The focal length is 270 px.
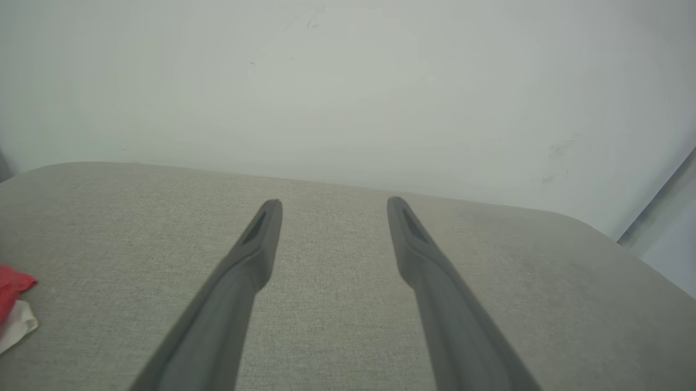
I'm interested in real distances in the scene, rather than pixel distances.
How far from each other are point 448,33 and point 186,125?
0.59m

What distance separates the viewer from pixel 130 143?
0.57 m

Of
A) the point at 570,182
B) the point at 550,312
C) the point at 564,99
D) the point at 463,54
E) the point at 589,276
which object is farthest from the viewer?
the point at 570,182

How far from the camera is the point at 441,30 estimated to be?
1.786 feet

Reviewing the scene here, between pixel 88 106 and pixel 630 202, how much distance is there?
5.165 ft

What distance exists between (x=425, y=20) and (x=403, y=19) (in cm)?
4.6

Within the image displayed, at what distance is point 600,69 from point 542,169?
28.1cm

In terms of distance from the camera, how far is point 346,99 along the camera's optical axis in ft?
1.92

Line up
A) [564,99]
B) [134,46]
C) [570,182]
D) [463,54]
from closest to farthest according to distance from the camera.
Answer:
[134,46]
[463,54]
[564,99]
[570,182]

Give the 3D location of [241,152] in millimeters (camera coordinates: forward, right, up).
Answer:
(610, -239, 80)

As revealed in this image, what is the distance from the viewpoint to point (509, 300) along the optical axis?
0.30 meters

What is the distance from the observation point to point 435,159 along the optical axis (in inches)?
27.12

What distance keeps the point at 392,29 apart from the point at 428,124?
0.23 m

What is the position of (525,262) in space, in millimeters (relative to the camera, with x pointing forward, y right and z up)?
(375, 259, -108)

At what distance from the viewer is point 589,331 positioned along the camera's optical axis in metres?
0.28

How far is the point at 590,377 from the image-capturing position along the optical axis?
23.7 cm

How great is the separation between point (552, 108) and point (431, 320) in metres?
0.83

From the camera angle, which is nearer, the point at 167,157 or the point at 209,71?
the point at 209,71

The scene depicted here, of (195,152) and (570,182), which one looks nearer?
(195,152)

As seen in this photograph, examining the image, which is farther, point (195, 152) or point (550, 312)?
point (195, 152)

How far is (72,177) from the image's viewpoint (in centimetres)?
35.3

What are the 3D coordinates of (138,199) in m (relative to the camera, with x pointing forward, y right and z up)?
(0.330, -0.261, -0.016)

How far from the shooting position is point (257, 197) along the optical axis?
15.24 inches
